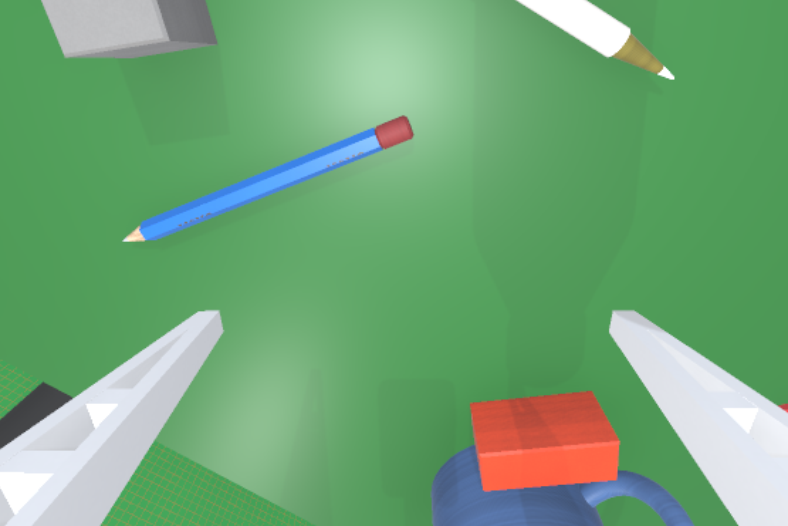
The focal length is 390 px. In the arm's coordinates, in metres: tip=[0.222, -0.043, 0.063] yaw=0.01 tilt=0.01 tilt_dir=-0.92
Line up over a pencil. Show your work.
Pencil: at (276, 179)
Going straight down, the gripper lands at: (410, 199)
Gap right in the picture: about -0.051 m
Gap up in the picture: about 0.012 m
Picture right, in the arm's axes = (cos(yaw), sin(yaw)) = (cos(0.01), sin(0.01)) = (1.000, 0.010)
Picture up, in the arm's axes = (-sin(yaw), cos(yaw)) = (-0.010, 1.000)
Move = gap right * picture right + gap up * picture up = -0.051 * (1.000, 0.010) + 0.012 * (-0.010, 1.000) = (-0.051, 0.011) m
New position = tip + move = (0.222, -0.043) + (-0.051, 0.011) = (0.171, -0.032) m
Length of the move = sqrt((-0.051)^2 + 0.011^2) = 0.052 m
Already lined up (within 0.02 m)? 0.052 >= 0.02, so no
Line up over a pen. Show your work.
Pen: at (551, 0)
Going straight down, the gripper lands at: (410, 199)
Gap right in the picture: about 0.045 m
Gap up in the picture: about 0.070 m
Picture right, in the arm's axes = (cos(yaw), sin(yaw)) = (cos(0.01), sin(0.01)) = (1.000, 0.010)
Picture up, in the arm's axes = (-sin(yaw), cos(yaw)) = (-0.010, 1.000)
Move = gap right * picture right + gap up * picture up = 0.045 * (1.000, 0.010) + 0.070 * (-0.010, 1.000) = (0.044, 0.070) m
New position = tip + move = (0.222, -0.043) + (0.044, 0.070) = (0.266, 0.027) m
Length of the move = sqrt(0.044^2 + 0.070^2) = 0.083 m
Already lined up (within 0.02 m)? 0.083 >= 0.02, so no
